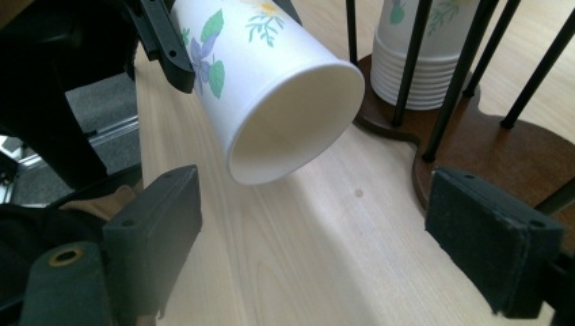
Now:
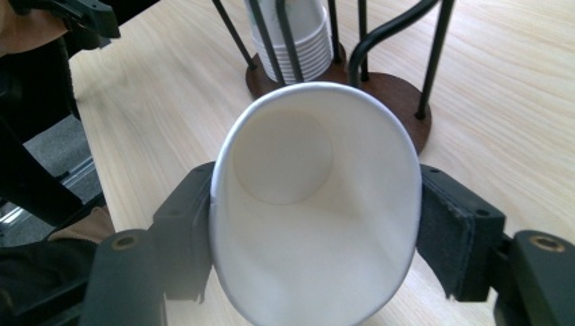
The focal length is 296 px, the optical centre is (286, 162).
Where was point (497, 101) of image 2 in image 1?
out of view
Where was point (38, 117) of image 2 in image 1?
[83, 71]
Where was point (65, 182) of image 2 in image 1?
[91, 141]
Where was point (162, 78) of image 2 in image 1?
hidden
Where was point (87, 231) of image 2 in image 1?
[107, 210]
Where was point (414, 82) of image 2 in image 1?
[572, 144]
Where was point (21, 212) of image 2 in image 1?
[40, 159]
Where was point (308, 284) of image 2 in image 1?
out of view
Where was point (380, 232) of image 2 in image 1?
out of view
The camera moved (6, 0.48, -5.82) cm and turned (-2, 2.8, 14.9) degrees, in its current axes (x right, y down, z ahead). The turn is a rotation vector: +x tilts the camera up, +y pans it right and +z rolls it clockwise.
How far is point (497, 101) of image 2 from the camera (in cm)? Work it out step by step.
In image 1: out of view, so can't triangulate
Estimated depth ~ 23.7 cm
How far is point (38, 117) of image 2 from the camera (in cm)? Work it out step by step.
In image 1: (83, 71)
Lens distortion: small
With the camera's turn undone = (83, 71) rotated by (2, -2.8, -14.9) degrees = (40, 116)
Disparity in x = 40 - 38 = 2 px, too small to triangulate
Estimated depth ~ 134.0 cm
